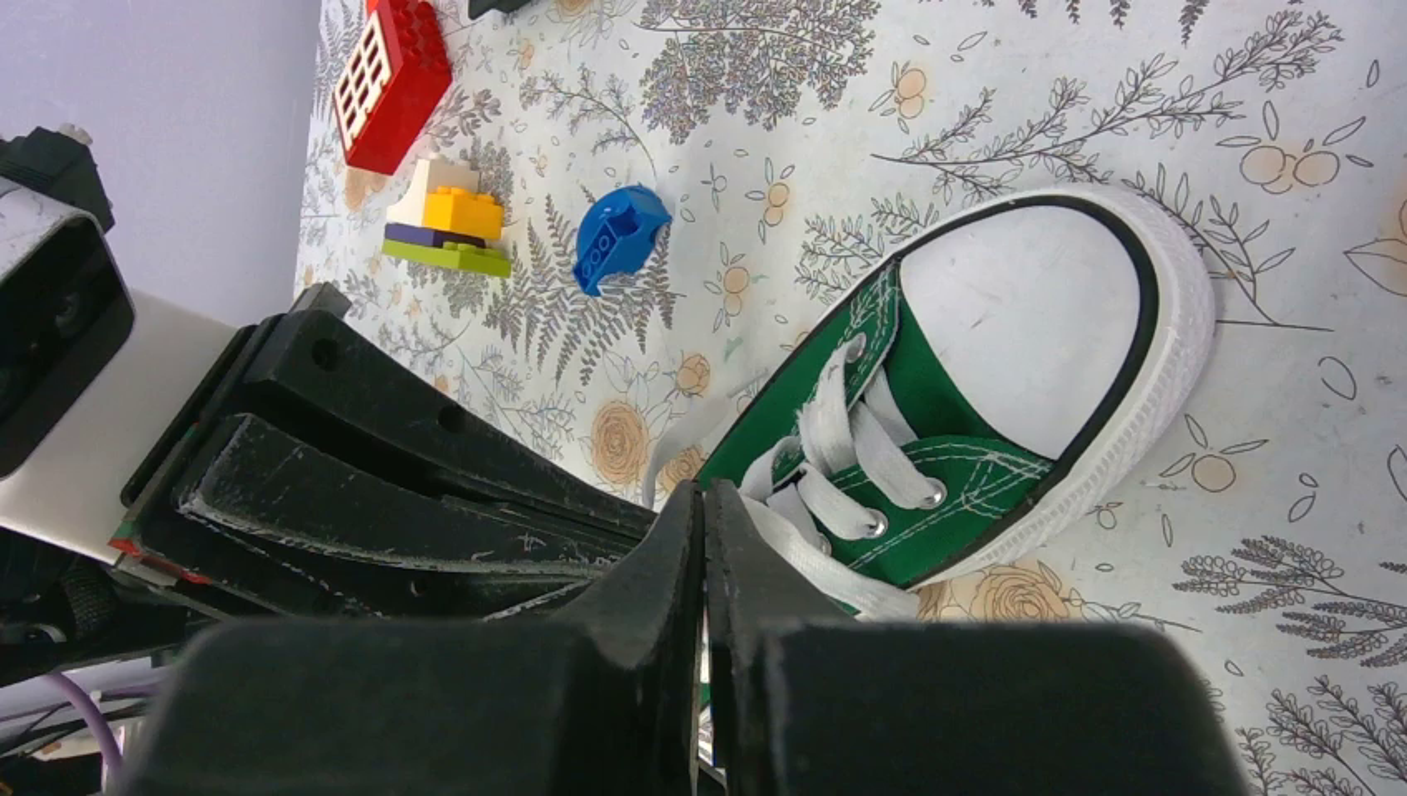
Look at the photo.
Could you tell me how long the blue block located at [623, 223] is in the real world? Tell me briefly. It comes to about 5.2 cm.
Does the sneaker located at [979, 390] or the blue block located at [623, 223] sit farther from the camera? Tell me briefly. The blue block.
